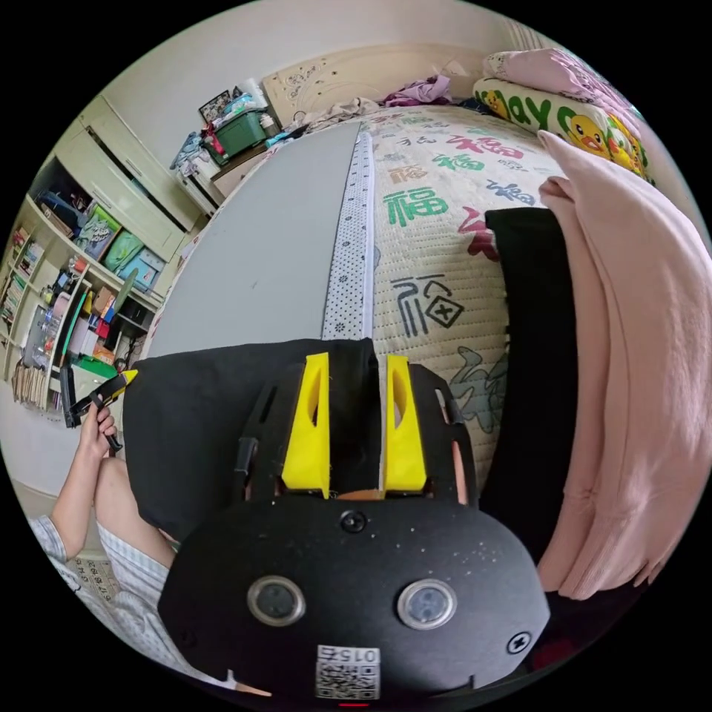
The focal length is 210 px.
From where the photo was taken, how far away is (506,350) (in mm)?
163

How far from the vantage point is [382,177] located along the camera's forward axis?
31.4 cm

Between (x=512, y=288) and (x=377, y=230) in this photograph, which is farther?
(x=377, y=230)

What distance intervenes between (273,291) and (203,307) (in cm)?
15.6

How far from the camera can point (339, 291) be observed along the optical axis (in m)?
0.225

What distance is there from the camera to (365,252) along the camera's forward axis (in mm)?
238

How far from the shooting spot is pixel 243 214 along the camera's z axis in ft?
1.345

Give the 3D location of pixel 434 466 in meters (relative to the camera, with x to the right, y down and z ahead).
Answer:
(0.027, 0.036, 0.062)

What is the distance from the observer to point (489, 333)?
0.560ft

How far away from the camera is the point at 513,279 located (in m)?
0.123

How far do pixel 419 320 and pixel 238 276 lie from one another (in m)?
0.287

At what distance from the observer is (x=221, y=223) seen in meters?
0.445

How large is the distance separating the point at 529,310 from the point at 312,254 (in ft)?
0.837

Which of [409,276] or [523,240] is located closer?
[523,240]

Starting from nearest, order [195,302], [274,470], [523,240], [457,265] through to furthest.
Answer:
1. [274,470]
2. [523,240]
3. [457,265]
4. [195,302]

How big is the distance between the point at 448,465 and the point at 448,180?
0.417 m

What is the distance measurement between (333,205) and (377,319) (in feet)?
0.795

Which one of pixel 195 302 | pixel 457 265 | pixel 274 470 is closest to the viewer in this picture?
pixel 274 470

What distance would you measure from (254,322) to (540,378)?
290 mm

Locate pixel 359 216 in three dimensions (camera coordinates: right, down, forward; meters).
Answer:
(0.008, -0.209, 0.267)

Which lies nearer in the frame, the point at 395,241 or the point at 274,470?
the point at 274,470

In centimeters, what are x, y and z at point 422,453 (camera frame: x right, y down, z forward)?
(2.4, 3.3, 6.6)

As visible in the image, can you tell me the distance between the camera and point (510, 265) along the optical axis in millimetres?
124
